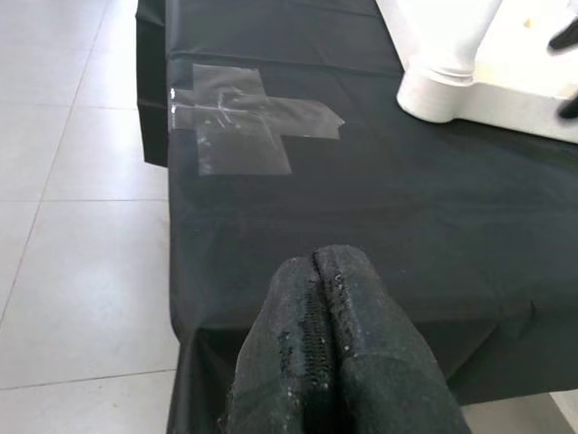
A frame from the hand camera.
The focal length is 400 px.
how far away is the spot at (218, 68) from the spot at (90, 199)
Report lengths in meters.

~0.935 meters

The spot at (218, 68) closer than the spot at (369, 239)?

no

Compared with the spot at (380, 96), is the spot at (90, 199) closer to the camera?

no

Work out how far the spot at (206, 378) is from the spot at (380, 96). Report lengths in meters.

~0.294 meters

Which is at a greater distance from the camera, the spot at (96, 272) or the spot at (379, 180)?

the spot at (96, 272)

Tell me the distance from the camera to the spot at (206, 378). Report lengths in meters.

~0.185 meters

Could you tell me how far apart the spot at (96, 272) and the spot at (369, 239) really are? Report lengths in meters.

~0.900 meters

